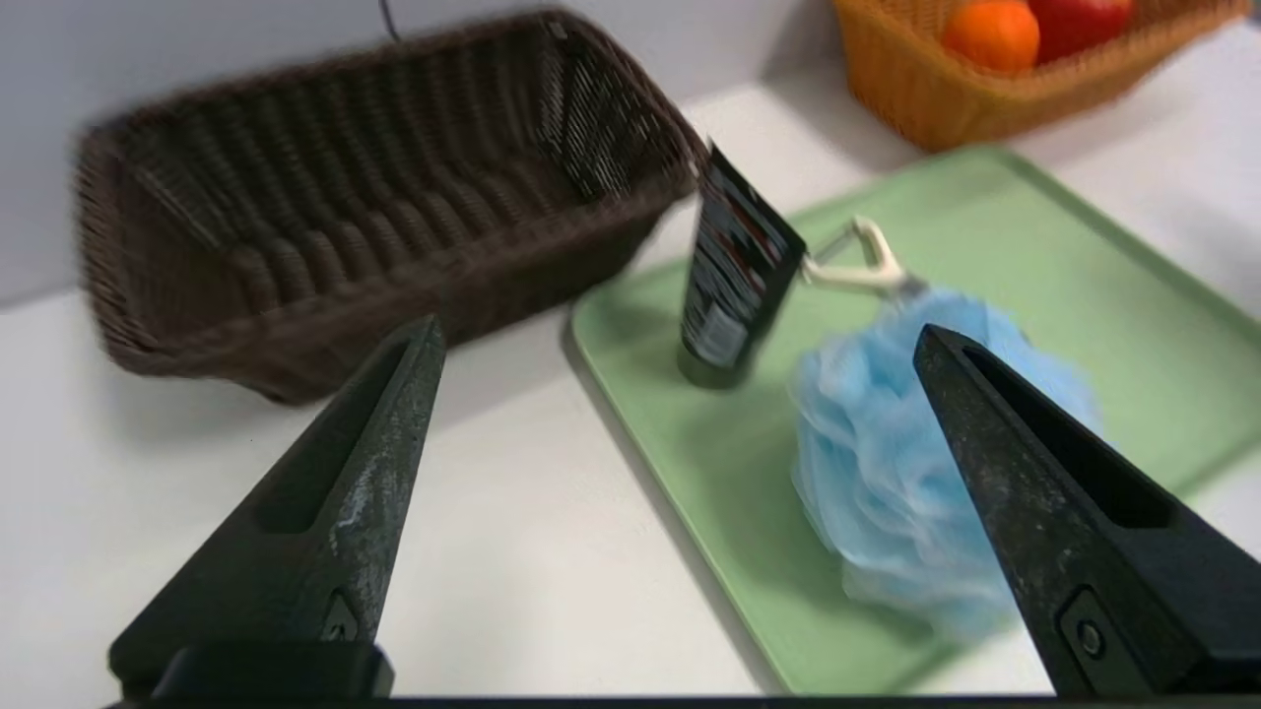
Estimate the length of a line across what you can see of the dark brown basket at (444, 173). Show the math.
True size ≈ 29.5 cm
Edges: (86, 283), (698, 141)
Size in pixels = √((698 − 86)² + (283 − 141)²) = 628 px
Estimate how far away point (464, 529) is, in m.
0.318
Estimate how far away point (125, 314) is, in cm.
26.8
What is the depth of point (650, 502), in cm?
32.6
